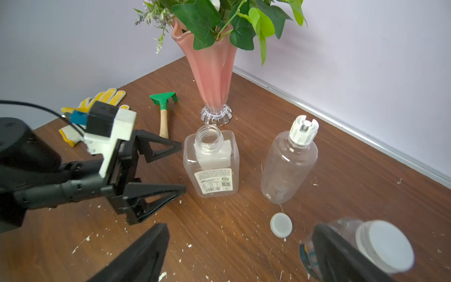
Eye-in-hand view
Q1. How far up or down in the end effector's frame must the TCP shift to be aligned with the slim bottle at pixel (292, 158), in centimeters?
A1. Down 3.7 cm.

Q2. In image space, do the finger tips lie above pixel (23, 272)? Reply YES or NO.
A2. YES.

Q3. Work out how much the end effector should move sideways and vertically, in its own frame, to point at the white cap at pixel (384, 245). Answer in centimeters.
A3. Right 14.7 cm; down 6.6 cm.

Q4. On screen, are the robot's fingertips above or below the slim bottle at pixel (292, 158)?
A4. Below.

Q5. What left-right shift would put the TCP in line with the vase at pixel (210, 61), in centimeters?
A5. Left 4.6 cm.

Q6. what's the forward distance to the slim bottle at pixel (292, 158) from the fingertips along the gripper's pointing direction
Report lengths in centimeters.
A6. 13.9 cm.

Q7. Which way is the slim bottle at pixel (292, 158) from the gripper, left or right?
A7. Right.

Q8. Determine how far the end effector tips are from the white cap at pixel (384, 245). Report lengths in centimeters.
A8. 16.5 cm.

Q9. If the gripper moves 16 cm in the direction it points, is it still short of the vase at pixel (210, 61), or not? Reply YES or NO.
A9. YES.

